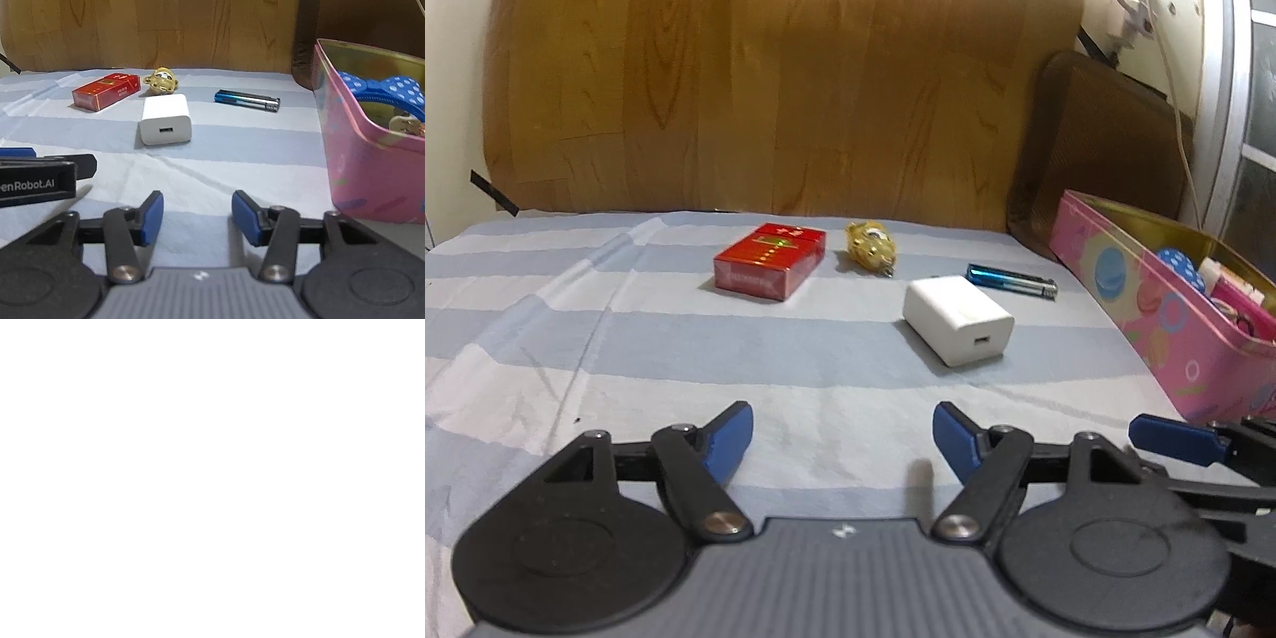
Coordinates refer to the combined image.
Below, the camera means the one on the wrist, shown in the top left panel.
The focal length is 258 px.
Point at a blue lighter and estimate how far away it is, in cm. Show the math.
Pixel: (247, 100)
Edge pixels: (215, 94), (280, 106)
Span in the image = √((280 - 215)² + (106 - 94)²) = 66 px
True span ≈ 8.1 cm
Depth = focal length · true span / span in the image = 258 · 8.1 / 66 = 31.7 cm
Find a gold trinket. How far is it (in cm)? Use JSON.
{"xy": [161, 79], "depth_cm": 33.7}
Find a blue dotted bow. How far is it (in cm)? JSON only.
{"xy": [387, 86], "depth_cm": 26.1}
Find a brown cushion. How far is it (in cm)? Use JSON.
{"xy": [366, 11], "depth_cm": 36.0}
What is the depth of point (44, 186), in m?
0.11
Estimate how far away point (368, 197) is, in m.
0.14
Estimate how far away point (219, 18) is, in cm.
43.8
